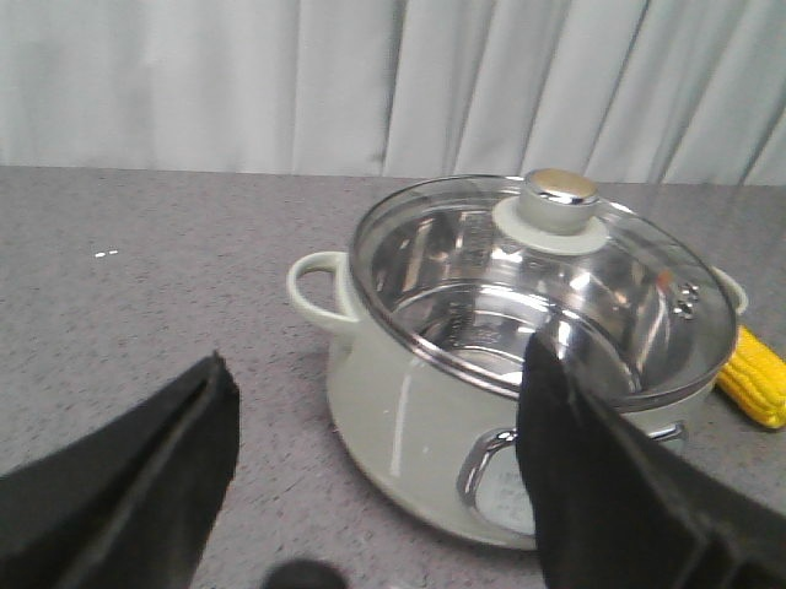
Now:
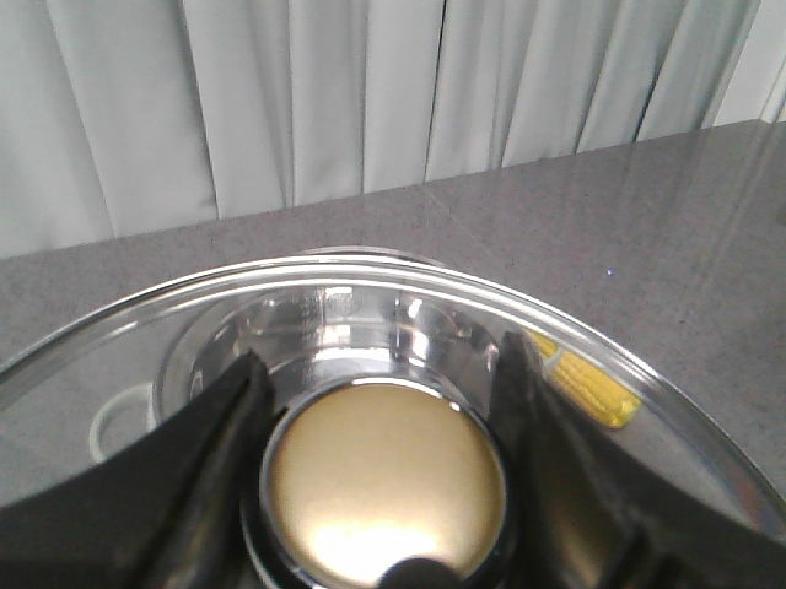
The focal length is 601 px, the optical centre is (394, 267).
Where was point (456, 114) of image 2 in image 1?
[627, 118]
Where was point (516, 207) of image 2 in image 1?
[674, 220]
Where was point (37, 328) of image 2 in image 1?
[220, 228]
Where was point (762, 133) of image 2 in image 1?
out of view
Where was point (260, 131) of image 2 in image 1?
[440, 98]
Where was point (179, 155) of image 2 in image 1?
[365, 106]
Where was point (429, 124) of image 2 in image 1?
[598, 123]
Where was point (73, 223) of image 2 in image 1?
[260, 152]
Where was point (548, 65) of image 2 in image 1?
[733, 85]
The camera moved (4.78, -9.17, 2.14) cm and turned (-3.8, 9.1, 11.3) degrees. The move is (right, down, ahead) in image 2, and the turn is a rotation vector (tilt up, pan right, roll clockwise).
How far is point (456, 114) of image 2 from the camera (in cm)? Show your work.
In image 1: (627, 118)
Lens distortion: small
With the camera's turn undone = (627, 118) rotated by (3.8, -9.1, -11.3) degrees = (491, 50)
Disparity in y = 50 − 114 = -64 px
Pixels from centre = 50 − 267 = -217 px
Depth = (focal length × move down − pixels from centre × move ahead) ÷ disparity = (601 × (-9.17) − (-217) × 2.14) ÷ (-64) = (-5511.17 − (-464.38)) ÷ (-64) = -5046.79 ÷ (-64) = 78.9 cm
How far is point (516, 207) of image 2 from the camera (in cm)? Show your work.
In image 1: (674, 220)
Lens distortion: small
With the camera's turn undone = (674, 220) rotated by (3.8, -9.1, -11.3) degrees = (550, 141)
Disparity in y = 141 − 207 = -66 px
Pixels from centre = 141 − 267 = -126 px
Depth = (focal length × move down − pixels from centre × move ahead) ÷ disparity = (601 × (-9.17) − (-126) × 2.14) ÷ (-66) = (-5511.17 − (-269.64)) ÷ (-66) = -5241.53 ÷ (-66) = 79.4 cm
